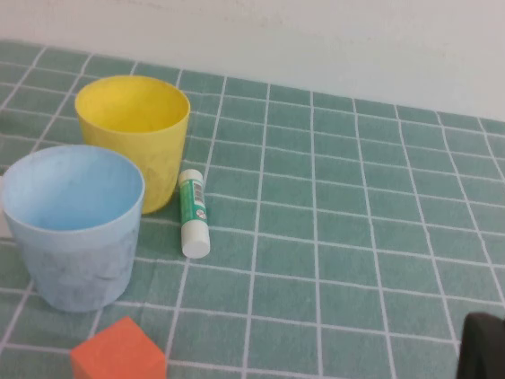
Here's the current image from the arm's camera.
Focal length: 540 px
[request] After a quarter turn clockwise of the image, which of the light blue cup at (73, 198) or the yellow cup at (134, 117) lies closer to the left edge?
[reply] The light blue cup
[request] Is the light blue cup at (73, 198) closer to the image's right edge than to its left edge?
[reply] No
